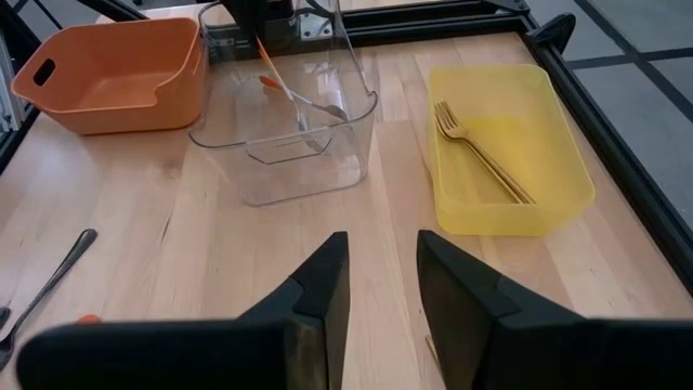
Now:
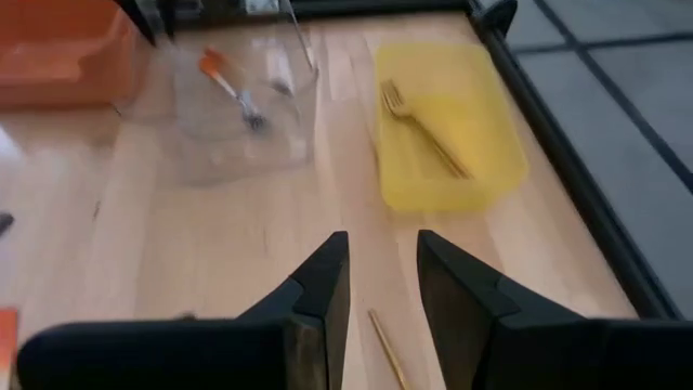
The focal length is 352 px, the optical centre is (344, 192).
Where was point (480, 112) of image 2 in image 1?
[538, 133]
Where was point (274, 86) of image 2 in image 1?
[328, 109]
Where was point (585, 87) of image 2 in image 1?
[649, 100]
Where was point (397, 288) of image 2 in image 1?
hidden
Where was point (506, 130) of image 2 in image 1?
[569, 153]
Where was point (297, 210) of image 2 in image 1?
[351, 231]
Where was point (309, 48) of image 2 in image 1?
[362, 72]
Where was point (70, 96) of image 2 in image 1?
[146, 122]
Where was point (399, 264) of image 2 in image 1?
hidden
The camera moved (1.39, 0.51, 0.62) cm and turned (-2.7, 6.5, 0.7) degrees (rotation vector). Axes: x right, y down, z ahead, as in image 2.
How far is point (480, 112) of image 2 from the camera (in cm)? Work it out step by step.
In image 1: (538, 133)
Lens distortion: small
Without the rotation = (538, 133) rotated by (2.7, -6.5, -0.7) degrees = (489, 117)
Parallax in x = 489 − 480 = 9 px, too small to triangulate
Depth ≈ 39.7 cm
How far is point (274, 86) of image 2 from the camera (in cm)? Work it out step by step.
In image 1: (328, 109)
Lens distortion: small
Without the rotation = (328, 109) rotated by (2.7, -6.5, -0.7) degrees = (286, 91)
Parallax in x = 286 − 274 = 12 px
Pixels from centre = 286 − 344 = -58 px
Depth = (focal length × move right − pixels from centre × move ahead) ÷ parallax = (352 × 1.39 − (-58) × 0.62) ÷ 12 = (489.28 − (-35.96)) ÷ 12 = 525.24 ÷ 12 = 43.8 cm
